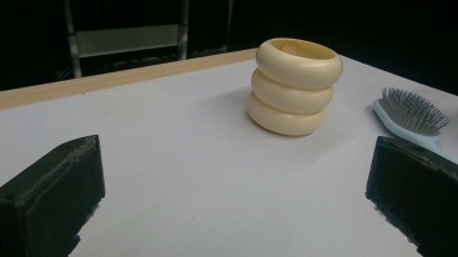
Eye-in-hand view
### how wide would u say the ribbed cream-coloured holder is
Something like 94 mm.

